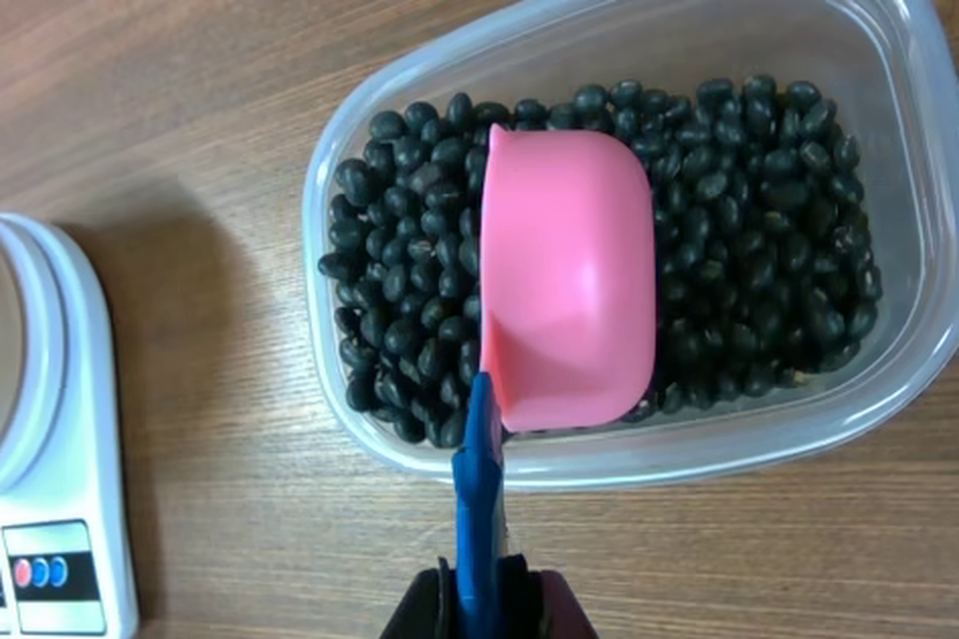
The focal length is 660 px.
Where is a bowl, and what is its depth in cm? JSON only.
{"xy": [862, 47], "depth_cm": 14.5}
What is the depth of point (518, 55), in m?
0.172
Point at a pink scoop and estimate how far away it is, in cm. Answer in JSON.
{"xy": [567, 235], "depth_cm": 12.8}
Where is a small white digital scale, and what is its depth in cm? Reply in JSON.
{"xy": [19, 536], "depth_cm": 31.7}
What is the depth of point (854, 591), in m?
0.194
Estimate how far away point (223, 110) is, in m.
0.305
